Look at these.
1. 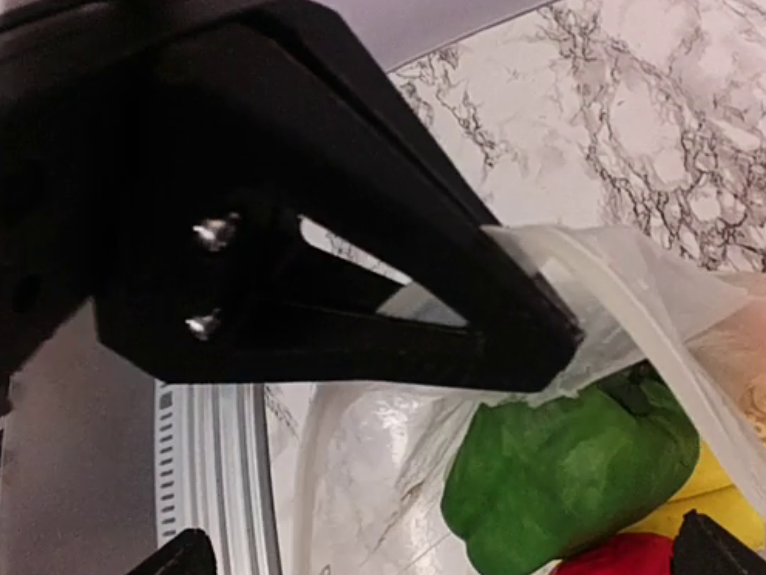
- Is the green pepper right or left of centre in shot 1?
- Right
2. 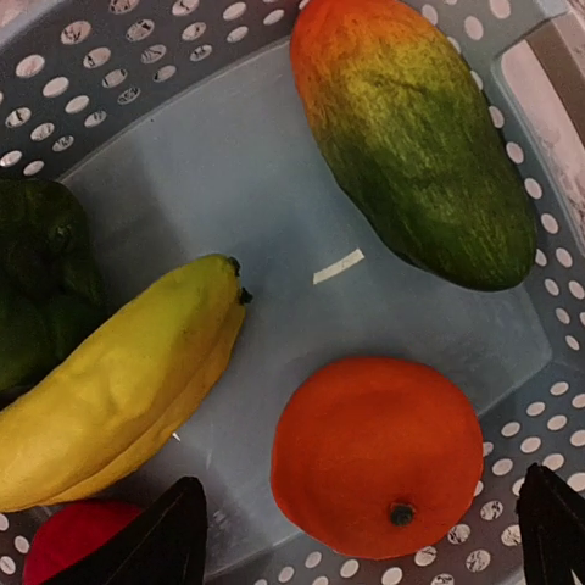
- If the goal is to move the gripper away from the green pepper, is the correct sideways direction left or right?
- Right
